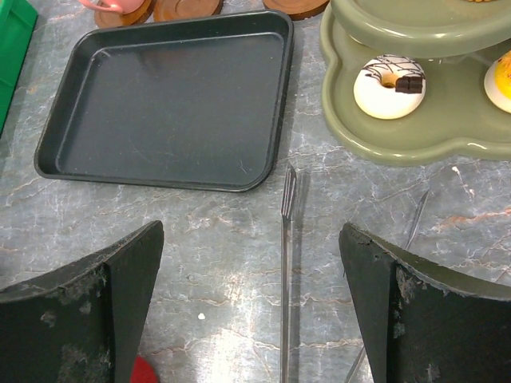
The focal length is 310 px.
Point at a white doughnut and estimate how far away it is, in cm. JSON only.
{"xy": [386, 103], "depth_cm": 30.6}
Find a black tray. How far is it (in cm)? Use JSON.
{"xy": [172, 104], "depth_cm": 41.8}
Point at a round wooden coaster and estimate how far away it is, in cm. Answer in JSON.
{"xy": [105, 19], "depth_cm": 49.9}
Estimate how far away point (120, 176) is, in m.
0.405
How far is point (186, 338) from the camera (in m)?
0.319
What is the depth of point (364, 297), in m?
0.119
